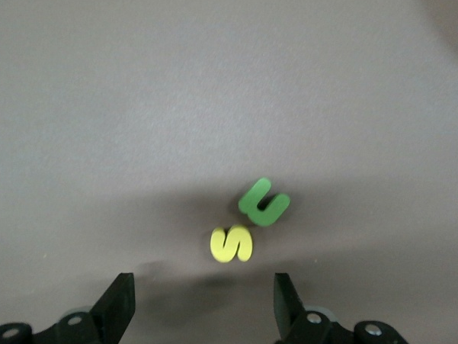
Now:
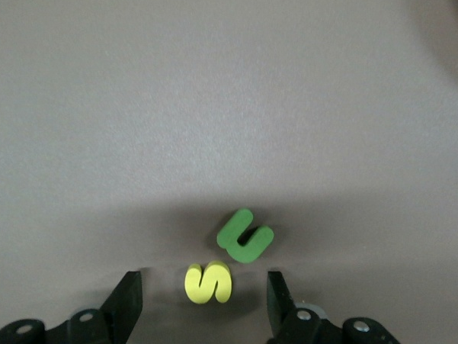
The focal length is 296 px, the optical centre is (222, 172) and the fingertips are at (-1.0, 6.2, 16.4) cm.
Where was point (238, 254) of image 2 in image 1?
[257, 218]
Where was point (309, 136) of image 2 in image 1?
[321, 111]
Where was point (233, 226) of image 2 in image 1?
[253, 194]
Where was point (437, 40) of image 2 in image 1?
[443, 18]
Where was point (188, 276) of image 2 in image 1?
[213, 237]
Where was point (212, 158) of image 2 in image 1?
[232, 133]
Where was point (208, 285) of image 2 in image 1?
[231, 246]
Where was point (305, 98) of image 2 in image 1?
[318, 76]
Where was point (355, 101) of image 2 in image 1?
[364, 78]
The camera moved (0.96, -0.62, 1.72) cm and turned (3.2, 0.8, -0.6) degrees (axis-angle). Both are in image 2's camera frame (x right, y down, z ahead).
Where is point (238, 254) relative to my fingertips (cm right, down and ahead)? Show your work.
Match in image 1: (257, 218)
Lens distortion: small
Corrected for the turn = (257, 218) rotated by (-3.2, -0.8, 0.6) degrees = (253, 235)
Disparity in y = 235 - 254 = -19 px
Pixels from centre = 235 - 172 = 63 px
Depth = (focal length · move down - pixels from centre · move ahead) / disparity = (296 · (-0.62) - 63 · 1.72) / (-19) = (-183.52 - 108.36) / (-19) = -291.88 / (-19) = 15.4 cm
Right of the camera = (x - centre x) · depth / focal length = (238 - 222) · 15.4 / 296 = 0.8 cm
Down from the camera = (y - centre y) · depth / focal length = (254 - 172) · 15.4 / 296 = 4.3 cm
From the fingertips = (right, down, depth) - fingertips = (0.8, 4.3, 15.4) - (-1.0, 6.2, 16.4) = (1.8, -1.9, -1.0) cm
Would the fingertips close on that exact spot? no
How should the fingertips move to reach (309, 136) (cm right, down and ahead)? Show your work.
Match in image 1: (321, 111)
Lens distortion: small
Corrected for the turn = (321, 111) rotated by (-3.2, -0.8, 0.6) degrees = (316, 129)
Disparity in x = 316 - 309 = 7 px, too small to triangulate
Estimated depth ≈ 16.4 cm
Right of the camera = (x - centre x) · depth / focal length = (309 - 222) · 16.4 / 296 = 4.8 cm
Down from the camera = (y - centre y) · depth / focal length = (136 - 172) · 16.4 / 296 = -2.0 cm
From the fingertips = (right, down, depth) - fingertips = (4.8, -2.0, 16.4) - (-1.0, 6.2, 16.4) = (5.8, -8.2, 0.0) cm
Would the fingertips close on that exact spot? no
